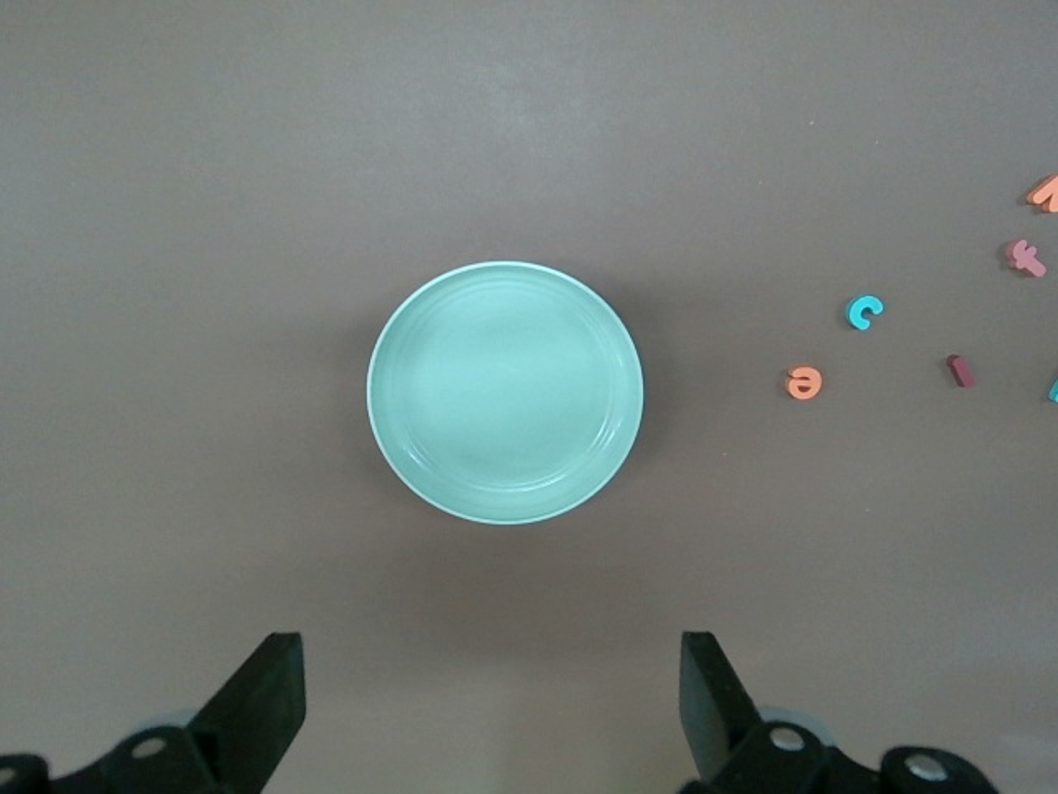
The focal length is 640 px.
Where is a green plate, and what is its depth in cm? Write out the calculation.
Location: (505, 376)
Opposite edges: (367, 392), (642, 392)
Span in pixels = 642 - 367 = 275 px
Real span ≈ 19.6 cm
Distance = focal length * real span / span in pixels = 640 * 19.6 / 275 = 45.6 cm
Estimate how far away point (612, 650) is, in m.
0.560
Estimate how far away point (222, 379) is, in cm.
47.4
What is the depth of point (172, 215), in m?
0.437
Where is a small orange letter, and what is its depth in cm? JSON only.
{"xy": [805, 379], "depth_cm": 48.4}
